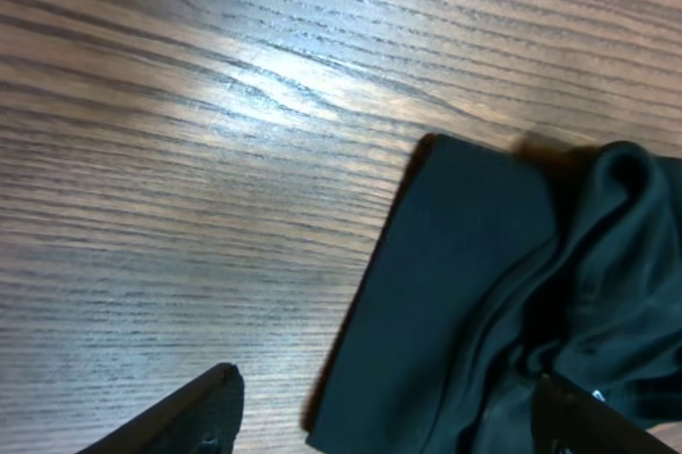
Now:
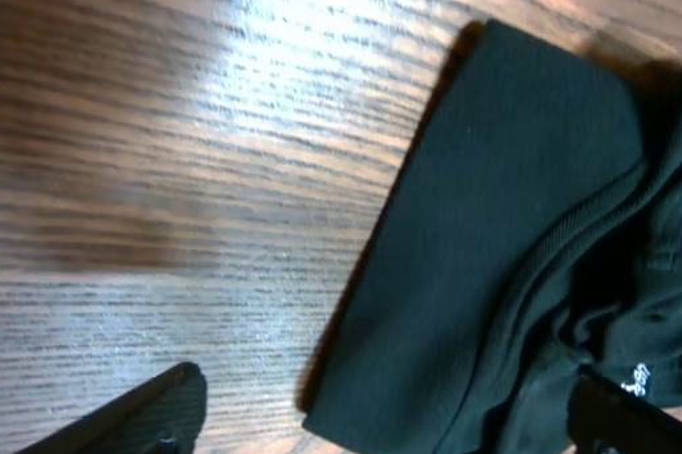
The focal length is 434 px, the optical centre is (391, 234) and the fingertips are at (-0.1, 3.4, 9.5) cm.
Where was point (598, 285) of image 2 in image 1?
[542, 324]
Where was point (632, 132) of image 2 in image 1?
[547, 212]
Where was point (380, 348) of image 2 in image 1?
[367, 378]
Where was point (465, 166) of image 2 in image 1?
[427, 238]
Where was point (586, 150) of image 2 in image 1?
[515, 227]
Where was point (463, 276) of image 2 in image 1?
[430, 321]
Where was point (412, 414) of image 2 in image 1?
[394, 433]
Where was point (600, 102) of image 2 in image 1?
[522, 192]
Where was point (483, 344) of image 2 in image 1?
[449, 375]
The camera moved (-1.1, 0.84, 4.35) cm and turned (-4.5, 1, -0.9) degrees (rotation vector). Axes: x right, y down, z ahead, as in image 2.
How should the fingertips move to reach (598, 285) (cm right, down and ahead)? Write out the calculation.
Match in image 1: (542, 324)
Lens distortion: small
With the camera's turn undone = (542, 324) rotated by (4.5, -1, 0.9) degrees = (530, 291)
Disparity in x = 530 − 598 = -68 px
Pixels from centre = 530 − 391 = 139 px
Depth = (focal length × move right − pixels from centre × move ahead) / disparity = (434 × (-1.1) − 139 × 4.35) / (-68) = (-477.4 − 604.65) / (-68) = -1082.05 / (-68) = 15.9 cm
Right of the camera = (x − centre x) × depth / focal length = (598 − 391) × 15.9 / 434 = 7.6 cm
Down from the camera = (y − centre y) × depth / focal length = (285 − 234) × 15.9 / 434 = 1.9 cm
Offset = (right, down, depth) − fingertips = (7.6, 1.9, 15.9) − (-0.1, 3.4, 9.5) = (7.7, -1.5, 6.4) cm
If I closed now, would that point be between the fingertips? no
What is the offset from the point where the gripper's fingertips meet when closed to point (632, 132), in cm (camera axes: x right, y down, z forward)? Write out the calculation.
Match in image 1: (547, 212)
Lens distortion: small
With the camera's turn undone = (547, 212) rotated by (4.5, -1, 0.9) degrees = (540, 180)
Disparity in x = 540 − 632 = -92 px
Pixels from centre = 540 − 391 = 149 px
Depth = (focal length × move right − pixels from centre × move ahead) / disparity = (434 × (-1.1) − 149 × 4.35) / (-92) = (-477.4 − 648.15) / (-92) = -1125.55 / (-92) = 12.2 cm
Right of the camera = (x − centre x) × depth / focal length = (632 − 391) × 12.2 / 434 = 6.8 cm
Down from the camera = (y − centre y) × depth / focal length = (132 − 234) × 12.2 / 434 = -2.9 cm
Offset = (right, down, depth) − fingertips = (6.8, -2.9, 12.2) − (-0.1, 3.4, 9.5) = (6.9, -6.3, 2.7) cm
If I closed now, would that point be between the fingertips? no
